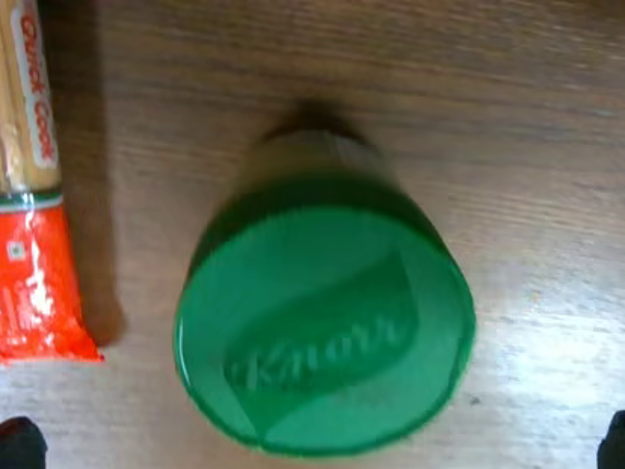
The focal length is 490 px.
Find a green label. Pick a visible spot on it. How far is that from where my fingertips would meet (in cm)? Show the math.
Where the fingertips would meet: at (347, 445), depth ~ 9.5 cm
Green label: at (326, 340), depth ~ 10.6 cm
Ahead = object depth - fingertip depth = 10.6 - 9.5 = 1.1 cm
Right of the fingertips ~ -0.5 cm
Down from the fingertips ~ -1.9 cm
Straight-line distance = sqrt(ahead**2 + right**2 + down**2) = sqrt(1.1**2 + (-0.5)**2 + (-1.9)**2) = 2.3 cm
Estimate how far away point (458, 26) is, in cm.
15.6
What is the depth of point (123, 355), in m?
0.198
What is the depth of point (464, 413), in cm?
23.0
